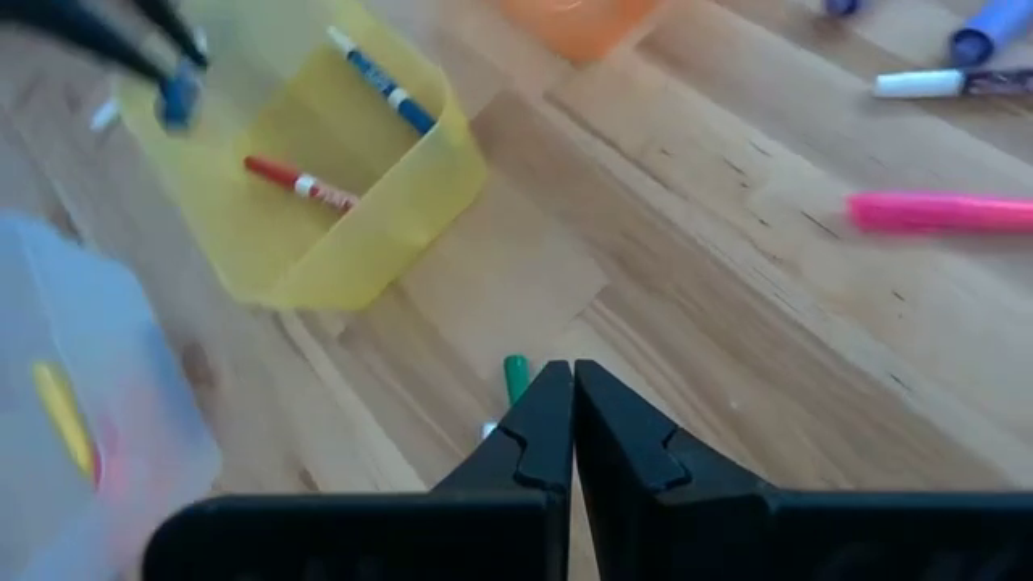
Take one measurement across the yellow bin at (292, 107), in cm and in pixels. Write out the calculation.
Physical span: about 14.8 cm
Edge pixels: (182, 210), (426, 61)
Span in the image = sqrt((426 - 182)^2 + (210 - 61)^2) = 286 px
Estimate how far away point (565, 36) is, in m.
0.25
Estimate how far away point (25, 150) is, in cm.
40.6
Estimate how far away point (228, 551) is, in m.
0.04
